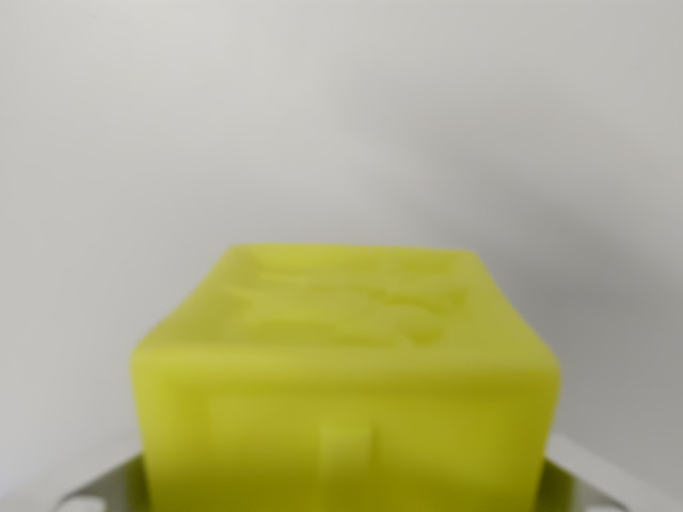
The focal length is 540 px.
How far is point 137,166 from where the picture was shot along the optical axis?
1.047 ft

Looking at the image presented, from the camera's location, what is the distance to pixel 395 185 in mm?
319

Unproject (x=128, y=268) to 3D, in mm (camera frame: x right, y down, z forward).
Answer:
(-136, 7, 335)

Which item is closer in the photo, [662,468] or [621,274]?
[621,274]

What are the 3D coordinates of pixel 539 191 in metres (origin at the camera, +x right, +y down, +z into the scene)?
(0.111, -0.039, 0.318)

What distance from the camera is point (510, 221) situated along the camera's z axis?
1.058 feet

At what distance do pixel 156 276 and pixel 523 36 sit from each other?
0.255m

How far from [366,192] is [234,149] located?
8.1cm

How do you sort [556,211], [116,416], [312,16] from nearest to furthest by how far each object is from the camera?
[312,16], [556,211], [116,416]

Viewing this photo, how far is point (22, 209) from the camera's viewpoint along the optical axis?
32.6 centimetres

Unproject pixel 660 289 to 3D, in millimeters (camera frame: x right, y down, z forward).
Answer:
(189, 19, 331)

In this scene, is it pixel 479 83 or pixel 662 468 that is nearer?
pixel 479 83

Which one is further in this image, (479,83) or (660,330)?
(660,330)

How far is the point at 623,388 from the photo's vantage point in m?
0.349

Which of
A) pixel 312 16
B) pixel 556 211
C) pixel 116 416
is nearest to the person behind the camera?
pixel 312 16

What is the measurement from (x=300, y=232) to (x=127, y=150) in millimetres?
110

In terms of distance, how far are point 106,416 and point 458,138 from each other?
0.946 feet

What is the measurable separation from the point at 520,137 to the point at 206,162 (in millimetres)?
182

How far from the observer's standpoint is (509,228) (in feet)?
1.062

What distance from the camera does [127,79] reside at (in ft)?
1.005

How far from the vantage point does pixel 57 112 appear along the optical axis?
0.311 meters

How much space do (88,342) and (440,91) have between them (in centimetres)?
26.7

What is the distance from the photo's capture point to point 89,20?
0.979 feet
